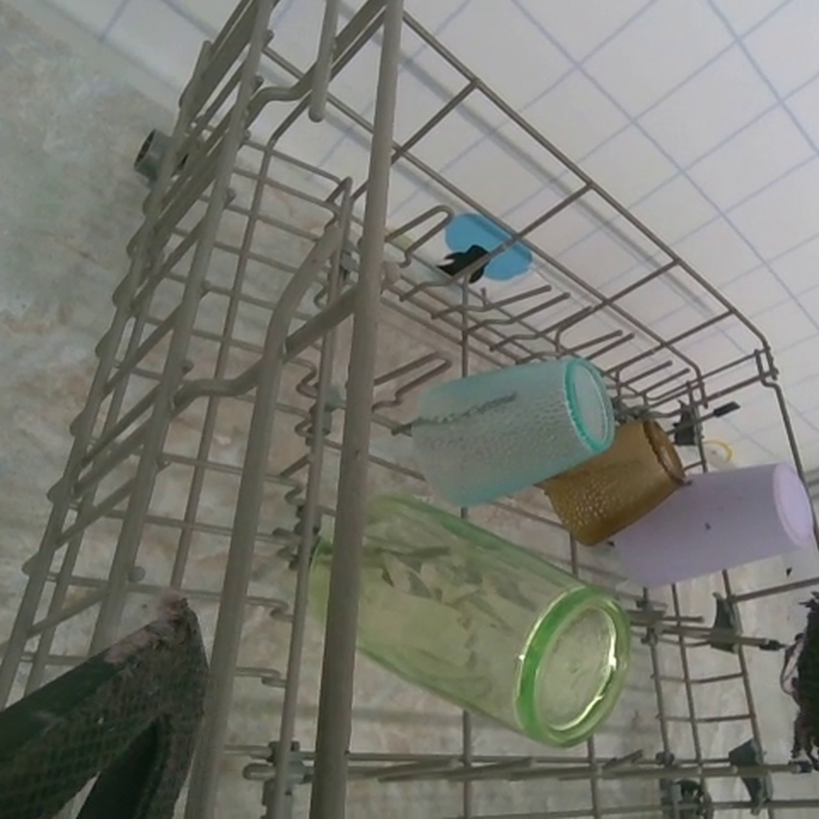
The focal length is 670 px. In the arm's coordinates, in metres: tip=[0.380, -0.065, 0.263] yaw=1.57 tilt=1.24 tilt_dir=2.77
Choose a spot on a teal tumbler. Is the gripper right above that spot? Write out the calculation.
Teal tumbler: at (497, 435)
Where the gripper would land: (2, 778)
Offset right in the picture ≈ 0.152 m
Offset up in the picture ≈ 0.169 m
Picture right, in the arm's axes = (cos(yaw), sin(yaw)) = (cos(1.57), sin(1.57)) = (0.001, 1.000)
Picture up, in the arm's axes = (-sin(yaw), cos(yaw)) = (-1.000, 0.001)
Move = offset right × picture right + offset up × picture up = 0.152 × (0.001, 1.000) + 0.169 × (-1.000, 0.001) = (-0.169, 0.152) m
Goal = tip + move = (0.380, -0.065) + (-0.169, 0.152) = (0.211, 0.087) m
Length of the move = √((-0.169)² + 0.152²) = 0.227 m
Lined up (within 0.02 m)? 0.227 ≥ 0.02, so no
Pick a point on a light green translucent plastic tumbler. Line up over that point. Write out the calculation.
Light green translucent plastic tumbler: at (463, 615)
Where the gripper would land: (2, 778)
Offset right in the picture ≈ 0.110 m
Offset up in the picture ≈ 0.057 m
Picture right, in the arm's axes = (cos(yaw), sin(yaw)) = (cos(1.57), sin(1.57)) = (0.001, 1.000)
Picture up, in the arm's axes = (-sin(yaw), cos(yaw)) = (-1.000, 0.001)
Move = offset right × picture right + offset up × picture up = 0.110 × (0.001, 1.000) + 0.057 × (-1.000, 0.001) = (-0.057, 0.110) m
Goal = tip + move = (0.380, -0.065) + (-0.057, 0.110) = (0.323, 0.045) m
Length of the move = √((-0.057)² + 0.110²) = 0.124 m
Lined up before moving (within 0.02 m)? 0.124 ≥ 0.02, so no
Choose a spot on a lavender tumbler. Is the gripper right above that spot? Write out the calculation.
Lavender tumbler: at (710, 521)
Where the gripper would land: (2, 778)
Offset right in the picture ≈ 0.349 m
Offset up in the picture ≈ 0.176 m
Picture right, in the arm's axes = (cos(yaw), sin(yaw)) = (cos(1.57), sin(1.57)) = (0.001, 1.000)
Picture up, in the arm's axes = (-sin(yaw), cos(yaw)) = (-1.000, 0.001)
Move = offset right × picture right + offset up × picture up = 0.349 × (0.001, 1.000) + 0.176 × (-1.000, 0.001) = (-0.176, 0.349) m
Goal = tip + move = (0.380, -0.065) + (-0.176, 0.349) = (0.204, 0.284) m
Length of the move = √((-0.176)² + 0.349²) = 0.391 m
Lined up (within 0.02 m)? 0.391 ≥ 0.02, so no
